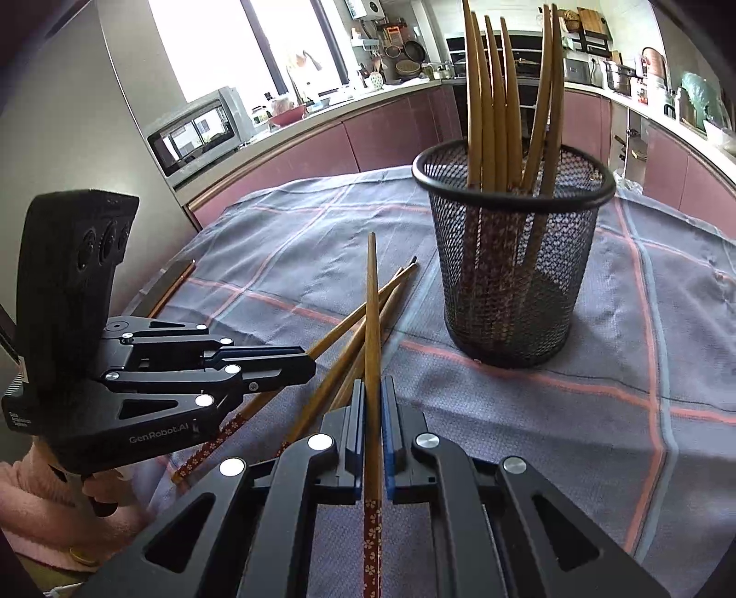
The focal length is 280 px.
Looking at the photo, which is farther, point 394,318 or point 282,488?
point 394,318

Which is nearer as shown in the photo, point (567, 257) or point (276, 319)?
point (567, 257)

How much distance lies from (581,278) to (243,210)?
0.48 meters

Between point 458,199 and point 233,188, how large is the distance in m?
0.79

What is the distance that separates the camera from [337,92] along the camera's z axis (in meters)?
1.53

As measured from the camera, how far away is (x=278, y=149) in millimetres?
752

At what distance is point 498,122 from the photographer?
0.350 ft

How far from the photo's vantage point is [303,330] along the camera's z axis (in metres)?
0.20

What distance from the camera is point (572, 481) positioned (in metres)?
0.08

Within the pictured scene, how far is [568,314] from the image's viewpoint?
11.5cm

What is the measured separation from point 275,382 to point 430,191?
0.373 ft

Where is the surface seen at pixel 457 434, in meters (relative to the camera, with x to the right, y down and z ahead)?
(0.042, 0.055, 0.122)

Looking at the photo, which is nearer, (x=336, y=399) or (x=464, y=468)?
(x=464, y=468)

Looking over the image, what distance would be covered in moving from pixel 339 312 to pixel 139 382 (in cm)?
14.1

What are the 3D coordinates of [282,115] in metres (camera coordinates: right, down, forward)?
(-0.367, -0.854, 0.919)

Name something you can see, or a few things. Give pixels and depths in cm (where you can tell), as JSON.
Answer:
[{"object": "black mesh cup", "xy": [511, 272]}, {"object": "microwave", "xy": [198, 129], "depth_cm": 63.7}]

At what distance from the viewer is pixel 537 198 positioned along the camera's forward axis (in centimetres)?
6.8

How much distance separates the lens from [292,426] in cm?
14.9
